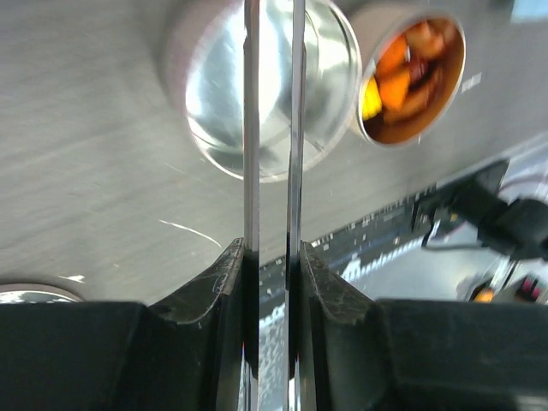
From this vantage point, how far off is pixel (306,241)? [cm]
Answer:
It's 44.8 cm away.
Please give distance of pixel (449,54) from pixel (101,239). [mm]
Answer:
Just about 359 mm.
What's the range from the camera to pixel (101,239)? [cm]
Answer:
Close to 30.7 cm.
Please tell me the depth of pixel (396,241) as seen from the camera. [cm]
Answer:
The camera is 55.1 cm from pixel (396,241).
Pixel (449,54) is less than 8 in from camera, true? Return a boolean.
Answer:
false
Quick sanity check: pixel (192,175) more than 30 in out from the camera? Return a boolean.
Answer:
false
